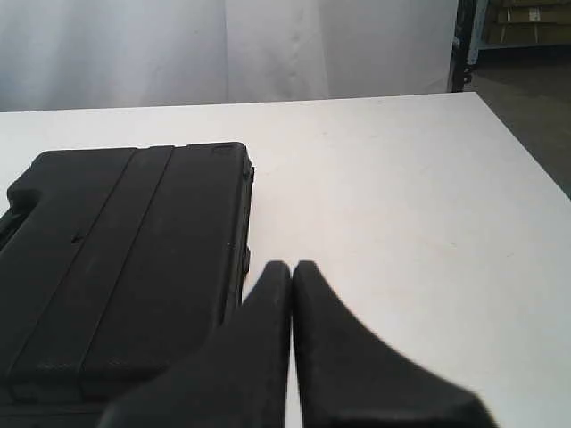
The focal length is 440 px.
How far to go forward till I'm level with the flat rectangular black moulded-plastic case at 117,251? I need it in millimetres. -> ~186 millimetres
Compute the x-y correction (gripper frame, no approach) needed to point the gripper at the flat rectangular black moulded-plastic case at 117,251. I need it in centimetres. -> 12.0 centimetres left, 7.5 centimetres down
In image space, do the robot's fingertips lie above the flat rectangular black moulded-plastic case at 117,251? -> no
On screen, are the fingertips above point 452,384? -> yes
